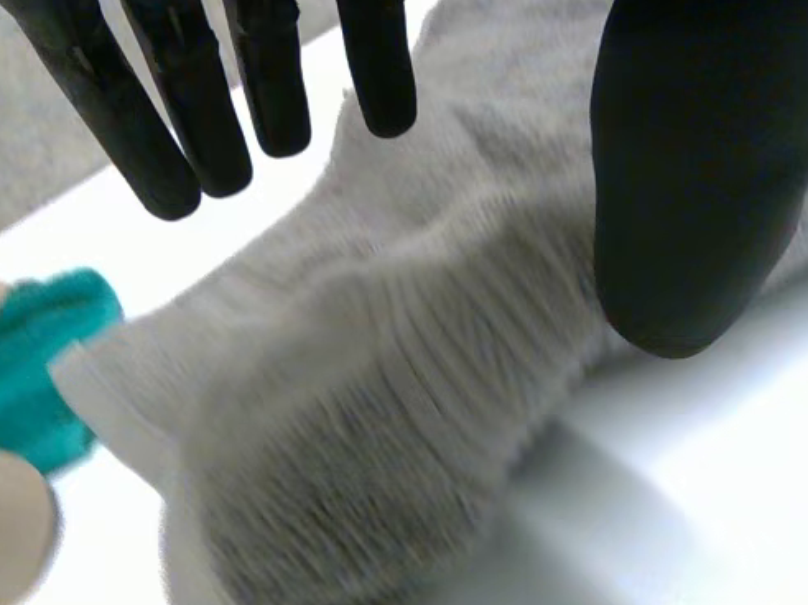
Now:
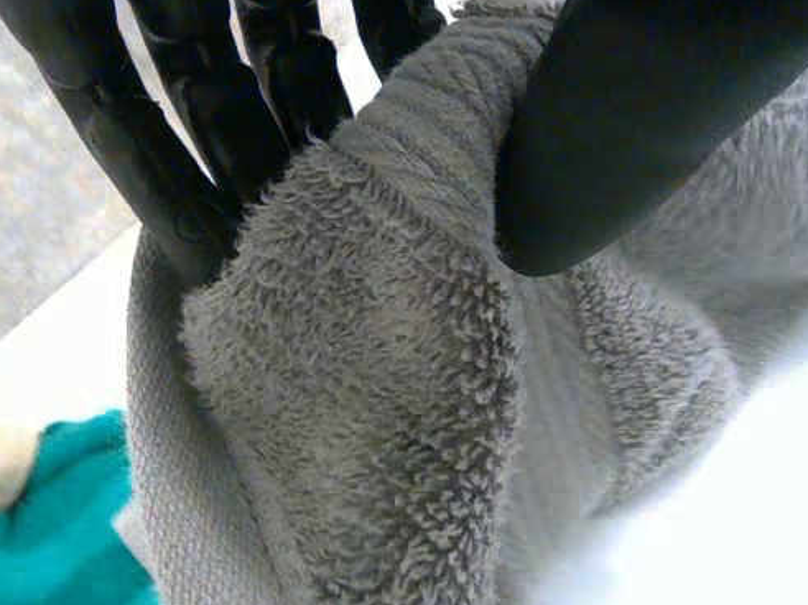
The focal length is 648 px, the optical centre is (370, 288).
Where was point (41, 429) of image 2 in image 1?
[12, 284]
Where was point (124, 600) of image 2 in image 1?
[39, 436]
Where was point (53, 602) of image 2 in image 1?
out of view
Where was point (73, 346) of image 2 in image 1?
[72, 228]
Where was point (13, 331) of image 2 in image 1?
[26, 215]
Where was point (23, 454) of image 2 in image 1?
out of view
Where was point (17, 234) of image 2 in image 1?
[42, 118]
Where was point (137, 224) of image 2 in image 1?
hidden
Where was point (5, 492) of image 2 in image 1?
out of view
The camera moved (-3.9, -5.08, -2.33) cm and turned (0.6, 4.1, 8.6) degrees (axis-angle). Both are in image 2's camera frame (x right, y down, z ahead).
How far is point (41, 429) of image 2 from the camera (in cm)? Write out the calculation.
Match in image 1: (12, 284)
Lens distortion: small
Without the rotation = (12, 284) rotated by (-0.6, -4.1, -8.6) degrees = (-47, 350)
Parallax in x = -47 - 41 = -88 px
Pixels from centre = -47 - 370 = -417 px
Depth = (focal length * move right - pixels from centre * move ahead) / parallax = (648 * (-3.9) - (-417) * (-2.33)) / (-88) = (-2527.2 - 971.61) / (-88) = -3498.81 / (-88) = 39.8 cm
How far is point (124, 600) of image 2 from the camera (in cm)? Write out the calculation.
Match in image 1: (39, 436)
Lens distortion: small
Without the rotation = (39, 436) rotated by (-0.6, -4.1, -8.6) degrees = (5, 503)
Parallax in x = 5 - 124 = -119 px
Pixels from centre = 5 - 370 = -365 px
Depth = (focal length * move right - pixels from centre * move ahead) / parallax = (648 * (-3.9) - (-365) * (-2.33)) / (-119) = (-2527.2 - 850.45) / (-119) = -3377.65 / (-119) = 28.4 cm
